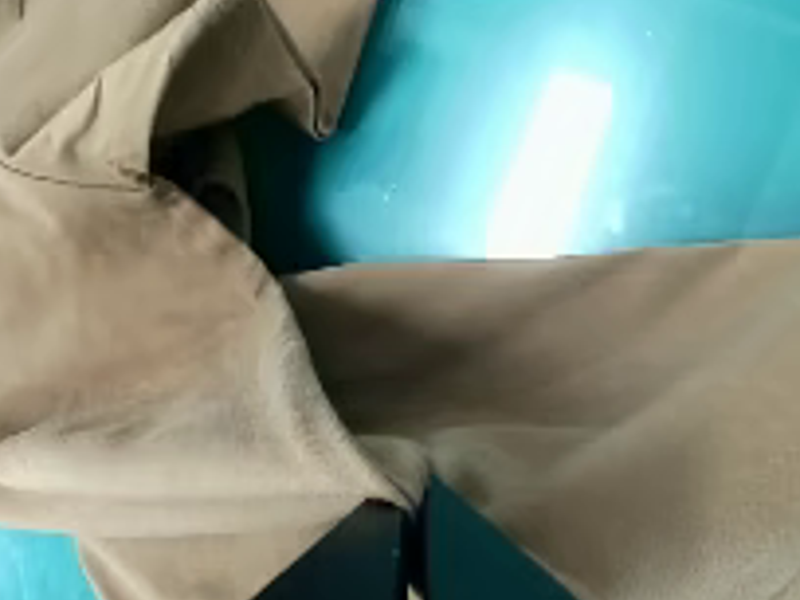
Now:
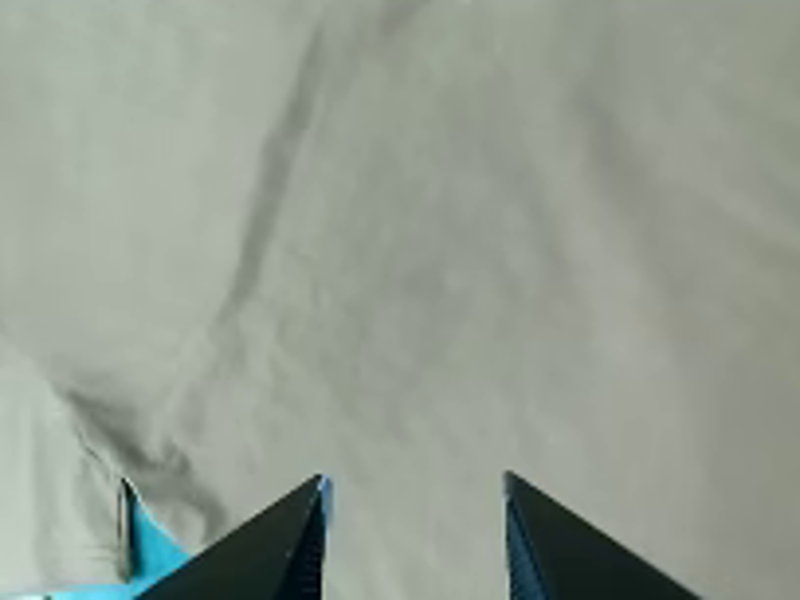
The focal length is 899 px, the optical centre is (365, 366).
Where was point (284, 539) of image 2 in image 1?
on the gripper
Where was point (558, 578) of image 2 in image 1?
on the gripper
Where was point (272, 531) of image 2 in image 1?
on the gripper
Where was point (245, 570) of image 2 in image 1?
on the gripper
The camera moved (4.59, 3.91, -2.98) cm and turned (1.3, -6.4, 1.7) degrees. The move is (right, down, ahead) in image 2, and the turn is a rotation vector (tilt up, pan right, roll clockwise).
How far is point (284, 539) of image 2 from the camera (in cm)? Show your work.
Same point in image 1: it moves with the camera, so can't triangulate
Depth by eye ≈ 13.7 cm
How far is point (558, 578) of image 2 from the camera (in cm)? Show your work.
Same point in image 1: it moves with the camera, so can't triangulate
Depth by eye ≈ 12.5 cm
